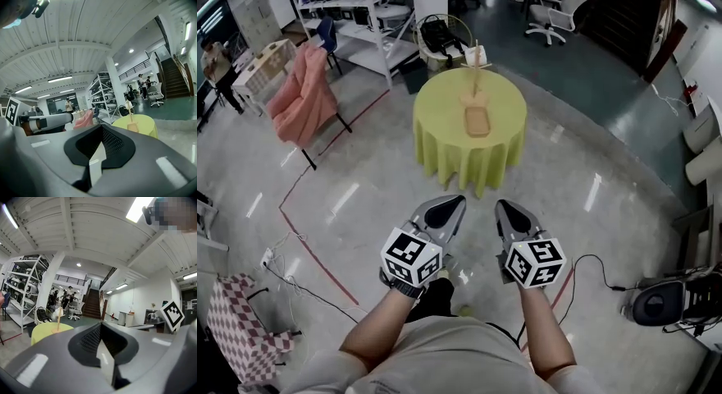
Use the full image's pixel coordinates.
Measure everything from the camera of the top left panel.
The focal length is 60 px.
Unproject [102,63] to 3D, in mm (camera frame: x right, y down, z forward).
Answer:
(145, -1534, 2303)

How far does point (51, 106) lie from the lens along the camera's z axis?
4.94 m

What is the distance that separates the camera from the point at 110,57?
1.94 m

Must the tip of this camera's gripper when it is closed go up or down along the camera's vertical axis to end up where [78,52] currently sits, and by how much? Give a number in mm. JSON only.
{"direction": "up", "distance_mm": 1648}

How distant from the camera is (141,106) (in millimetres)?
2276

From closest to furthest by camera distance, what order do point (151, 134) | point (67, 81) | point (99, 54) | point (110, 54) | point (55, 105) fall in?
1. point (151, 134)
2. point (110, 54)
3. point (99, 54)
4. point (67, 81)
5. point (55, 105)

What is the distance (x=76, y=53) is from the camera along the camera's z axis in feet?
5.59

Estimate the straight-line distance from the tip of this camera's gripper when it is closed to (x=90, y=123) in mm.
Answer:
1615

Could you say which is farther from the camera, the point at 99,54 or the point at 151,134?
the point at 99,54

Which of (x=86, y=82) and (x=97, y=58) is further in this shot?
(x=86, y=82)

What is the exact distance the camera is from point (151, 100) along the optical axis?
218.2cm

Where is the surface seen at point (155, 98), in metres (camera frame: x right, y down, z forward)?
(1.969, 0.011, 1.500)

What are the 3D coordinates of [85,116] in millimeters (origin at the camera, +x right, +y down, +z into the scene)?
(-481, 630, 2040)

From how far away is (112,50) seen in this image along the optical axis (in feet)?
5.27

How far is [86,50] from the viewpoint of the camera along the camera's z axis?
1663 mm

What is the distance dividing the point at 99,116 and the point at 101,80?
2.01 m

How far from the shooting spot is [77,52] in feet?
5.45

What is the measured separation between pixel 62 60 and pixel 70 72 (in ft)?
3.36

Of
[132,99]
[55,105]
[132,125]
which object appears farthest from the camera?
[55,105]

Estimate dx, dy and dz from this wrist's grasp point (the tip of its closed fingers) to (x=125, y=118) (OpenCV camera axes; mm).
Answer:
(446, 290, 784)

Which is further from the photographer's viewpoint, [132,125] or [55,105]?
[55,105]

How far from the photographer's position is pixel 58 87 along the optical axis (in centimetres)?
441.8

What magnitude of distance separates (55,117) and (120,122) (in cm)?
92.2

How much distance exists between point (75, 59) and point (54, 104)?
5027 mm

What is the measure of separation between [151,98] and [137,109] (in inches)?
27.88

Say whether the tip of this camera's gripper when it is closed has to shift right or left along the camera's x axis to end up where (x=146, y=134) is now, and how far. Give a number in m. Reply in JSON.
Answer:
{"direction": "right", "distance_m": 0.468}

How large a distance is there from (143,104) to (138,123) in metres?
2.35
